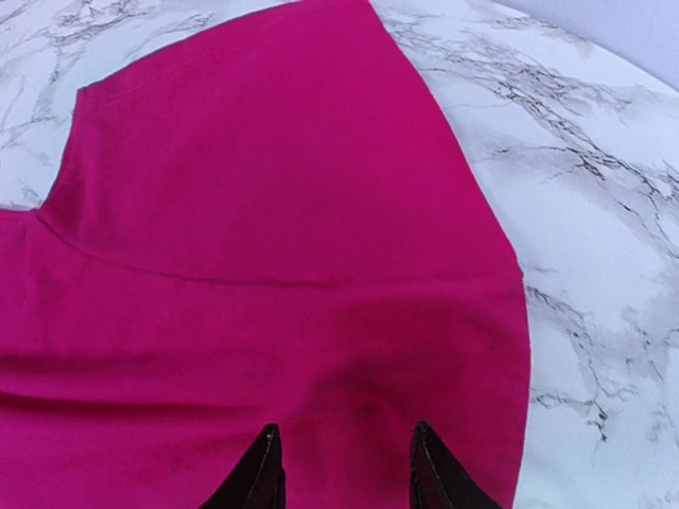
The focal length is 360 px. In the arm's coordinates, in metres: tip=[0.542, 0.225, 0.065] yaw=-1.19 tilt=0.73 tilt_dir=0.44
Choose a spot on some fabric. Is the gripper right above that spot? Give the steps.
Fabric: pixel (265, 241)
Spot straight below the gripper: (349, 423)
Offset right in the picture ≈ -0.030 m
Offset up in the picture ≈ 0.067 m
Picture right, in the arm's axes = (cos(yaw), sin(yaw)) = (cos(-1.19), sin(-1.19)) = (0.372, -0.928)
Picture up, in the arm's axes = (-sin(yaw), cos(yaw)) = (0.928, 0.372)
Move = offset right × picture right + offset up × picture up = -0.030 × (0.372, -0.928) + 0.067 × (0.928, 0.372) = (0.051, 0.053) m
Goal = tip + move = (0.542, 0.225) + (0.051, 0.053) = (0.593, 0.278) m
Distance to move = √(0.051² + 0.053²) = 0.074 m
Lined up (within 0.02 m)? 0.074 ≥ 0.02, so no
